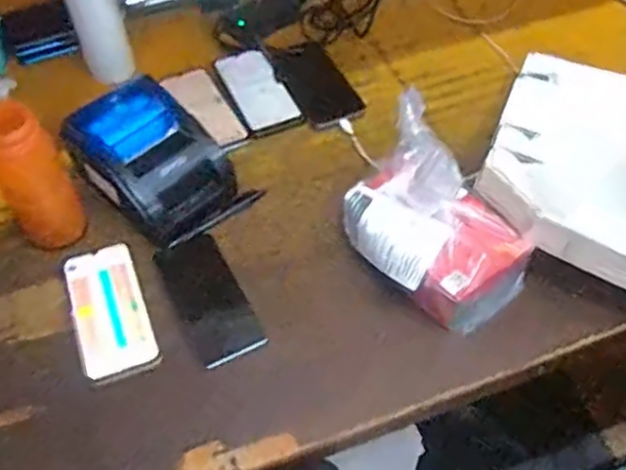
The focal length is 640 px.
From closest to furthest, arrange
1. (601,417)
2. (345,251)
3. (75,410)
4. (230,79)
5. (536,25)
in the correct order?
(75,410), (345,251), (230,79), (536,25), (601,417)

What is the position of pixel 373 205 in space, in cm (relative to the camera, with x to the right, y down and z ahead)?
(6.4, -3.1, 69.1)

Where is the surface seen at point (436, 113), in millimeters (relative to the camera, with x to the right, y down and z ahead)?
(172, -170, 913)

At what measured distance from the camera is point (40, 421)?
621 mm

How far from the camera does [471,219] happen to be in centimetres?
67.3

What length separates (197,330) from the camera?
0.672 meters

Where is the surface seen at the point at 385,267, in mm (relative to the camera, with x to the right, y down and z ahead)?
(74, 33, 667)

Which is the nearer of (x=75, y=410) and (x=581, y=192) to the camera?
(x=75, y=410)

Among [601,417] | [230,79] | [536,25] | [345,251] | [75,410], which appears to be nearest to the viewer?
[75,410]

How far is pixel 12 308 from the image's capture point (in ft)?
2.315

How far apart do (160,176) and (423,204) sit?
0.975ft

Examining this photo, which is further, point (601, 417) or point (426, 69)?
point (601, 417)

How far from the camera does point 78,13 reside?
87.6 centimetres

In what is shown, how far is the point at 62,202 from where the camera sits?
0.707 m

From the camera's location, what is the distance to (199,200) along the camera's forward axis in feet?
2.471

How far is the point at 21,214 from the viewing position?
69.1 centimetres

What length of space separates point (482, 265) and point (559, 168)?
0.632 ft

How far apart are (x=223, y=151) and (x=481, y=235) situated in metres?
0.313

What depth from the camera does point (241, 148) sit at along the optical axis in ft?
2.746

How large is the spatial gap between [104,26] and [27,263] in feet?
1.205

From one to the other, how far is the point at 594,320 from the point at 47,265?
0.662 meters

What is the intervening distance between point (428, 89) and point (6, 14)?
62.2cm

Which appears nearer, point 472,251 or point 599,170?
point 472,251
